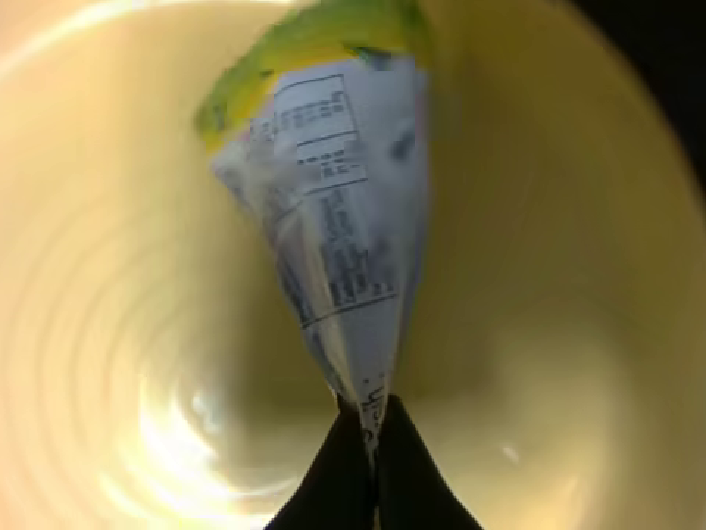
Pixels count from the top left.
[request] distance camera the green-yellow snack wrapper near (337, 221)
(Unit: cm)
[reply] 8.6 centimeters.
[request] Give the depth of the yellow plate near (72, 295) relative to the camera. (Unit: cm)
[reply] 10.0 centimeters.
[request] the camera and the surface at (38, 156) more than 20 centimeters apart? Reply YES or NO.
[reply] NO.
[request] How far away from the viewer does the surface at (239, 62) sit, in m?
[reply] 0.091 meters.
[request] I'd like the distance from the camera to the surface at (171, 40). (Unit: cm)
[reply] 8.8 centimeters.
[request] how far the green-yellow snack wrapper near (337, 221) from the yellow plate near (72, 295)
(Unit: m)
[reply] 0.059 meters.
